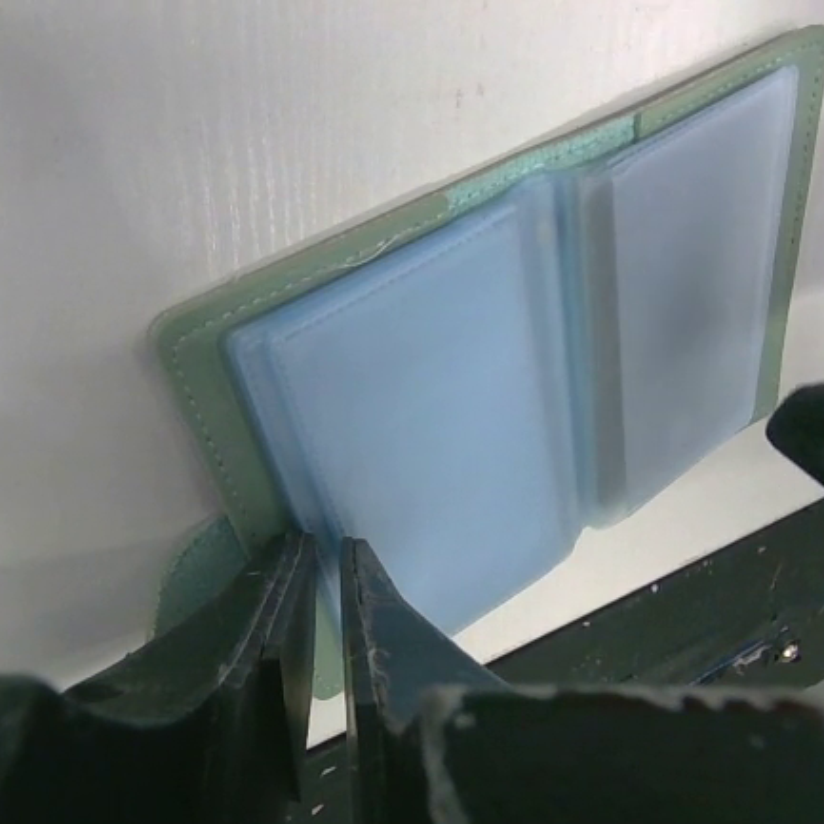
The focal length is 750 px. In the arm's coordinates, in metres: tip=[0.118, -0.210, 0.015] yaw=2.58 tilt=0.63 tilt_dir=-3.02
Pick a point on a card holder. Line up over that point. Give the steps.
Card holder: pixel (484, 394)
Going straight down, the gripper lands at: (321, 542)
Offset right in the picture ≈ 0.038 m
Offset up in the picture ≈ 0.024 m
Picture right, in the arm's axes = (cos(yaw), sin(yaw)) = (cos(2.58), sin(2.58)) = (-0.846, 0.533)
Picture up, in the arm's axes = (-sin(yaw), cos(yaw)) = (-0.533, -0.846)
Move = offset right * picture right + offset up * picture up = 0.038 * (-0.846, 0.533) + 0.024 * (-0.533, -0.846) = (-0.045, 0.000) m
Goal = tip + move = (0.118, -0.210) + (-0.045, 0.000) = (0.073, -0.210) m
Length of the move = sqrt((-0.045)^2 + 0.000^2) = 0.045 m
Lined up before the move (within 0.02 m)? 0.045 >= 0.02, so no
